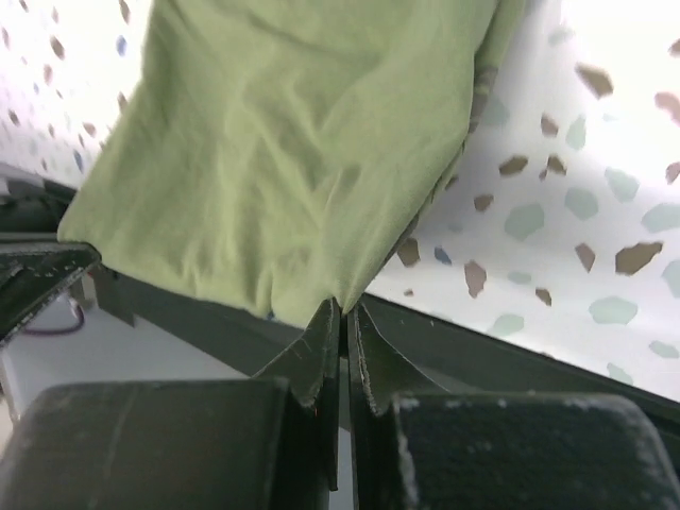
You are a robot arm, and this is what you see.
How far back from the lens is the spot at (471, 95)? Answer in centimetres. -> About 17.8 cm.
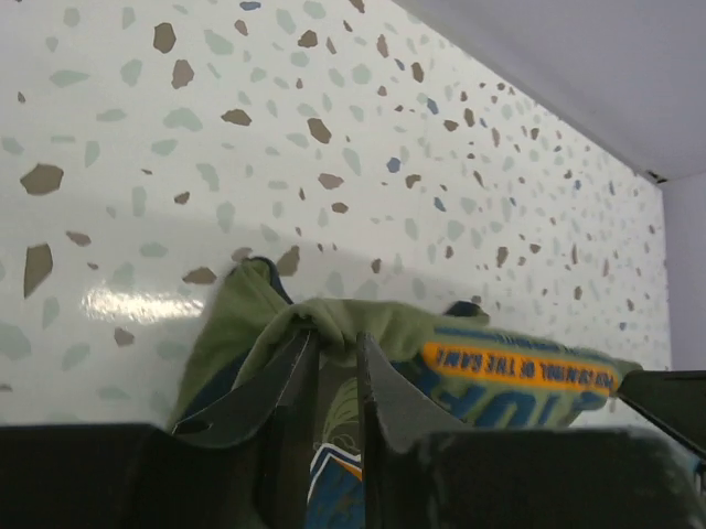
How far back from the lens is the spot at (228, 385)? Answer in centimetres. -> About 23.9 cm.
